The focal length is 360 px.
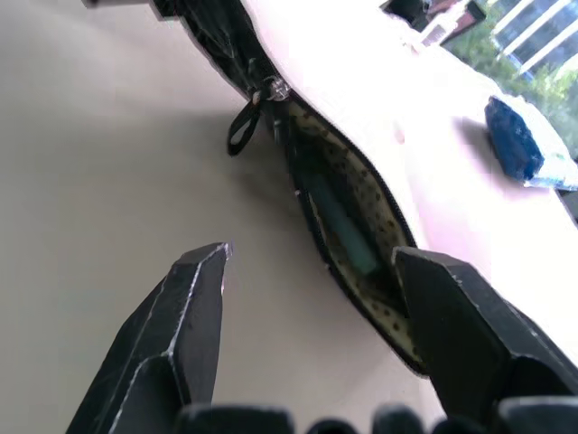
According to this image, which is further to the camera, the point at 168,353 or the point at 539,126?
the point at 539,126

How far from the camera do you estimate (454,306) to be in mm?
71

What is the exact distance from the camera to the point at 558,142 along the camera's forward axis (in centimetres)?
48.2

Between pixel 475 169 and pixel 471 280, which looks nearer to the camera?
pixel 471 280

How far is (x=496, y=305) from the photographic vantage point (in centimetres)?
6.5

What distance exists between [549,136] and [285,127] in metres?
0.46

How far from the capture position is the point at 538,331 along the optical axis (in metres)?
0.06

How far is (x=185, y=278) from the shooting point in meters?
0.07

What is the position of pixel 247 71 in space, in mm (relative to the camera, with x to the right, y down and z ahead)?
(-19, -75, 183)

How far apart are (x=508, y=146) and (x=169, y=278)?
525 mm

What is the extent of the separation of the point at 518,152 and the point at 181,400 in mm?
525

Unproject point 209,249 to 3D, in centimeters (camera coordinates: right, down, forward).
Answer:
(-1.9, 0.8, 8.9)

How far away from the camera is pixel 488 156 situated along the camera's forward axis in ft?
1.66

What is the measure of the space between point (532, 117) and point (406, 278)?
51.6 centimetres

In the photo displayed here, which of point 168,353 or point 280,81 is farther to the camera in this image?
point 280,81

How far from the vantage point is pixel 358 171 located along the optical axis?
17.7 cm

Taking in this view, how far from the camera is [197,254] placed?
84 mm
